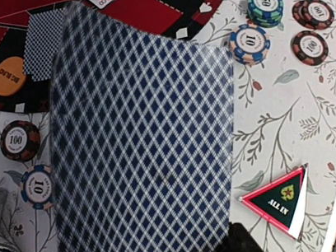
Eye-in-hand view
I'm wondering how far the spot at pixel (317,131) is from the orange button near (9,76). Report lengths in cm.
approx. 32.3 cm
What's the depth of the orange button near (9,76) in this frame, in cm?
approx. 27.5 cm
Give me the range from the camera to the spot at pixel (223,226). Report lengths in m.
approx. 0.086 m
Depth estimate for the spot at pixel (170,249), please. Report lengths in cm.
approx. 7.6 cm
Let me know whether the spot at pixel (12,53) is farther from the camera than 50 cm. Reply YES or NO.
NO
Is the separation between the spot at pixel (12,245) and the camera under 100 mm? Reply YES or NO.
NO
